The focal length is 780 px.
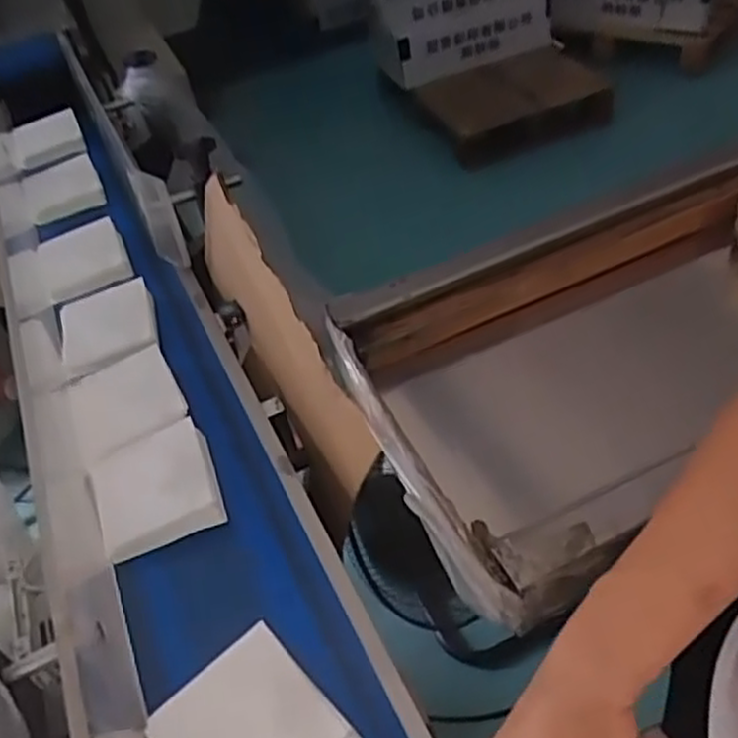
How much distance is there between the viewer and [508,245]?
2.208 feet

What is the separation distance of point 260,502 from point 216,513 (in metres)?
0.040

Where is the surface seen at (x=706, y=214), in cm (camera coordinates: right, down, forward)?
(32.1, -14.7, 73.6)

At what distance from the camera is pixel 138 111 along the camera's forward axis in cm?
116.1

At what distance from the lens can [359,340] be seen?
64.7cm

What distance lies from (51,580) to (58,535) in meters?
0.063

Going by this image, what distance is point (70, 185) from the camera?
106.5cm

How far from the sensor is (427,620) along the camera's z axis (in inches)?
50.43

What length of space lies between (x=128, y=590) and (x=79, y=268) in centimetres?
45.6

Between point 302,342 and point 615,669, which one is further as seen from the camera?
point 302,342

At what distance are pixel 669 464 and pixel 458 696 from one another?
0.983 m

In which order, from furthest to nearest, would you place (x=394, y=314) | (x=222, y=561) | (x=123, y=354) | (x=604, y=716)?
(x=123, y=354) → (x=394, y=314) → (x=222, y=561) → (x=604, y=716)

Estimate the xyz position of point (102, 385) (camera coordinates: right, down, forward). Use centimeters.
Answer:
(-24.8, 1.6, 73.5)

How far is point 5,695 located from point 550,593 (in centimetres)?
33.4

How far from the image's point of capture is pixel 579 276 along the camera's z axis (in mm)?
707

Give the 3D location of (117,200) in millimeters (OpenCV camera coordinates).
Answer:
(-327, -219, 1024)

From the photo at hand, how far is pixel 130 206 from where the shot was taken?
3.260ft

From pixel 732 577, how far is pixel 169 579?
394 millimetres

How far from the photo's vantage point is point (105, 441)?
697 millimetres

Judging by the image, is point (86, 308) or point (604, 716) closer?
point (604, 716)

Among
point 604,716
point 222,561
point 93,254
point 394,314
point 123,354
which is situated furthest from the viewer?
point 93,254

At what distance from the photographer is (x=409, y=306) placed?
2.177ft
